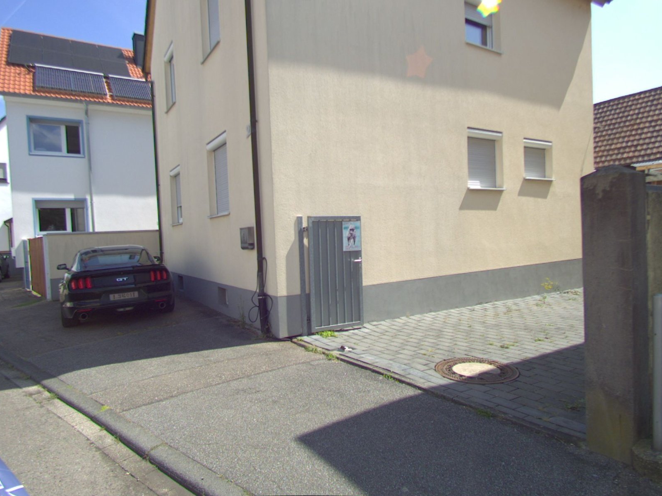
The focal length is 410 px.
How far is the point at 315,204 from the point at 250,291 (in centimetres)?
171

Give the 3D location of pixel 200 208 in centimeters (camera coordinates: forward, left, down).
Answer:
(833, 269, -78)

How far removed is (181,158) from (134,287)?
12.3 feet

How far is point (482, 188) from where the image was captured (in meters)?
7.86

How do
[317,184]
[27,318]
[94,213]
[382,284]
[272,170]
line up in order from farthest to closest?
1. [94,213]
2. [27,318]
3. [382,284]
4. [317,184]
5. [272,170]

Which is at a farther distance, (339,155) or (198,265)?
(198,265)

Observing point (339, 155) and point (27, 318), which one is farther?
point (27, 318)

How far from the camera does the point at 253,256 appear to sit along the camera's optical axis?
6139 mm

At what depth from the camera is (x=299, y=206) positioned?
566cm

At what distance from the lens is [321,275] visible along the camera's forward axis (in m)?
5.82

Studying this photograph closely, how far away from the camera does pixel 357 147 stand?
6.24 meters

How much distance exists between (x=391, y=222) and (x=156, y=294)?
13.7ft

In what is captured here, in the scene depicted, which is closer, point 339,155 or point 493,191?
point 339,155

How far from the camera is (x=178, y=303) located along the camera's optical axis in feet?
28.6

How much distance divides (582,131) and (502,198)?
11.4 feet

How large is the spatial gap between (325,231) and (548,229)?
574 cm

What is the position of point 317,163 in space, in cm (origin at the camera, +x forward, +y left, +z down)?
(582, 20, -117)

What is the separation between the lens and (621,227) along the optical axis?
2443 mm

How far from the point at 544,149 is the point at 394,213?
473cm

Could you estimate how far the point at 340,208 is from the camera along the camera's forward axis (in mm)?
6054

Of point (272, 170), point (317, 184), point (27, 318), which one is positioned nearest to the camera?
point (272, 170)

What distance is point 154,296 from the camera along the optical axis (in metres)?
6.86

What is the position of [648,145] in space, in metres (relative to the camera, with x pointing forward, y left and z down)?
(17.17, -12.65, -3.97)
